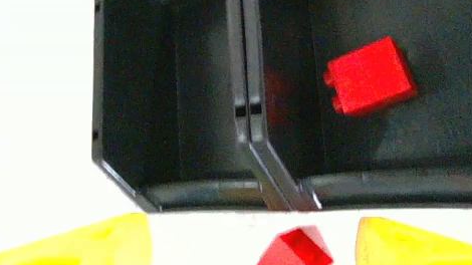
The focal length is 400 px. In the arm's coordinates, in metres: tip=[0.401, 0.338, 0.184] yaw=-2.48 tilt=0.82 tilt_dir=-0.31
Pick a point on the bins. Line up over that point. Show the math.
Bins: at (243, 40)
Where the gripper would land: (386, 201)
Gap right in the picture ≈ -0.058 m
Gap up in the picture ≈ 0.083 m
Picture right, in the arm's axes = (cos(yaw), sin(yaw)) = (cos(-2.48), sin(-2.48)) = (-0.789, -0.614)
Picture up, in the arm's axes = (-sin(yaw), cos(yaw)) = (0.614, -0.789)
Move = gap right * picture right + gap up * picture up = -0.058 * (-0.789, -0.614) + 0.083 * (0.614, -0.789) = (0.097, -0.030) m
Goal = tip + move = (0.401, 0.338) + (0.097, -0.030) = (0.498, 0.308) m
Length of the move = sqrt(0.097^2 + (-0.030)^2) = 0.102 m
Lined up to begin with (within 0.02 m)? 0.102 >= 0.02, so no
